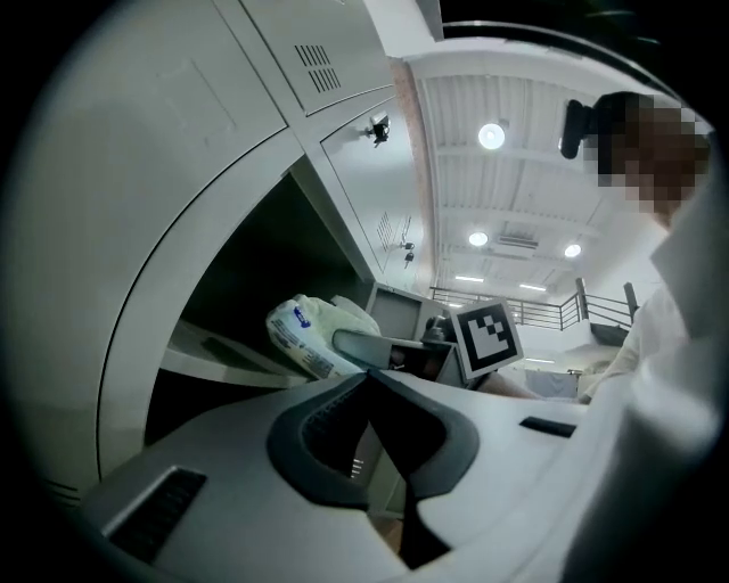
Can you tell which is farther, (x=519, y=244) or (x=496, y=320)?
(x=519, y=244)

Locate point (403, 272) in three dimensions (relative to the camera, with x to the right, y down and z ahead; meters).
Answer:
(0.119, -0.058, 0.530)

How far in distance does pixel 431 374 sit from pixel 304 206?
237 millimetres

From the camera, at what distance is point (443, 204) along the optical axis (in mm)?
4010

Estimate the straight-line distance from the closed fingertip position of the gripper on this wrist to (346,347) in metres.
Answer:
0.081

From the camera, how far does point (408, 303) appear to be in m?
0.334

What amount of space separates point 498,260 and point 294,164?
6.107 meters

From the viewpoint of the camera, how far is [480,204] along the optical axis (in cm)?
358.5

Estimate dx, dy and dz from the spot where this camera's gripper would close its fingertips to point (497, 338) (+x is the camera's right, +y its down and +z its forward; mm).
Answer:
(109, -11, 19)

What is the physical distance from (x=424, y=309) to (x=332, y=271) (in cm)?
20.2

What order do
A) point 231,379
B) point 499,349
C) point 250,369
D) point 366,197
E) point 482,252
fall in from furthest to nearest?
point 482,252 → point 366,197 → point 250,369 → point 231,379 → point 499,349

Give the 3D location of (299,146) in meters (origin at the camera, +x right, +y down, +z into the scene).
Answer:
(-0.064, -0.139, 0.130)

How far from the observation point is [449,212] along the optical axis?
13.374 feet

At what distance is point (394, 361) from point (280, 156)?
0.717 ft

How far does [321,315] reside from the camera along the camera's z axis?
20.6cm

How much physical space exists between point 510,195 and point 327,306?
16.065 ft

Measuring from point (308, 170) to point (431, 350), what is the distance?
0.719 feet

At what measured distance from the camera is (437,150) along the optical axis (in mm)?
2893

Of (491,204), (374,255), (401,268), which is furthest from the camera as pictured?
(491,204)

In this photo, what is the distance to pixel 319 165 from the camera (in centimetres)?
15.9

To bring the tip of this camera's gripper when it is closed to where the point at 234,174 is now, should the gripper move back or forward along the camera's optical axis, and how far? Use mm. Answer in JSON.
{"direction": "back", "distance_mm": 21}

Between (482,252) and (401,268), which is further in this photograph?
(482,252)

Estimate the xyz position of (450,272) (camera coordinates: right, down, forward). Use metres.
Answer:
(3.079, -0.668, 5.865)

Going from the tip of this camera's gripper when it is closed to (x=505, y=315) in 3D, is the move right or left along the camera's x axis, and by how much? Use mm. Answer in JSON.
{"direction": "right", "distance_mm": 124}

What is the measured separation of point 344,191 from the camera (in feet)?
0.683

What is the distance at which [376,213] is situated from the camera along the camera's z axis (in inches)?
11.87

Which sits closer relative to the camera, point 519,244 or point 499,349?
point 499,349
